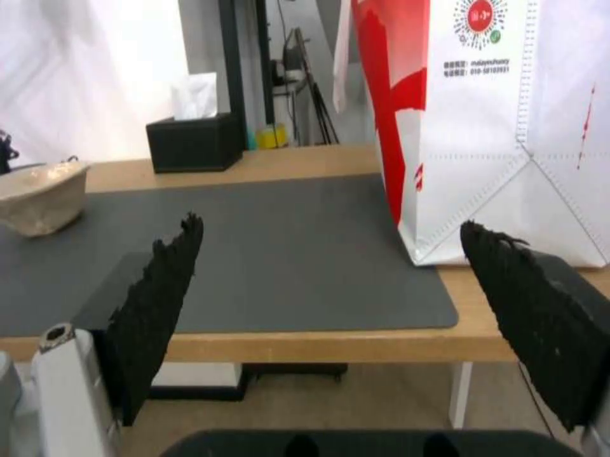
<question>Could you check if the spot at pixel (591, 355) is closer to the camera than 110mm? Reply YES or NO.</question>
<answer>YES.</answer>
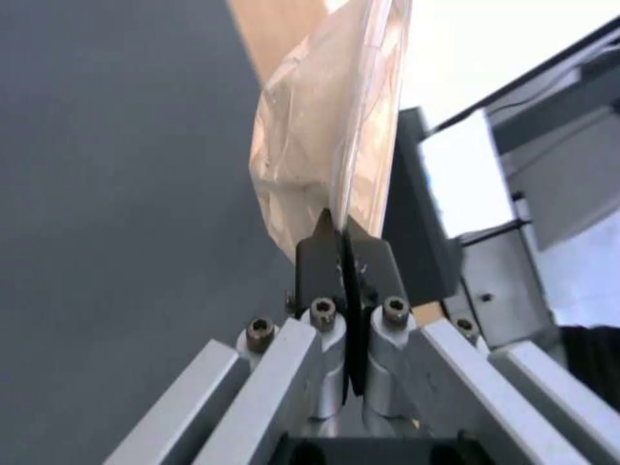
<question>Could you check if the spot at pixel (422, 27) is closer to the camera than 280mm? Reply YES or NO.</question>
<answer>NO.</answer>
